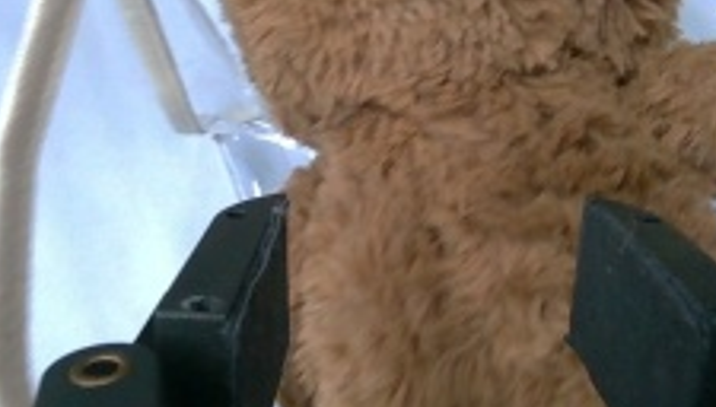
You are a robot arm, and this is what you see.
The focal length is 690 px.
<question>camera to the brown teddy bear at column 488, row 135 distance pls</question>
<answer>15.5 centimeters</answer>
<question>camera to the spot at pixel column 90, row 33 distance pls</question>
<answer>37.8 centimeters</answer>
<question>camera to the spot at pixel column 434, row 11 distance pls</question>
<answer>15.8 centimeters</answer>
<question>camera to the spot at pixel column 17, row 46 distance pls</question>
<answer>38.1 centimeters</answer>
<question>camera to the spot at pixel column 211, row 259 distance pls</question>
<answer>8.4 centimeters</answer>
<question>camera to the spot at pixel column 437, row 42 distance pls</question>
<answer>15.8 centimeters</answer>
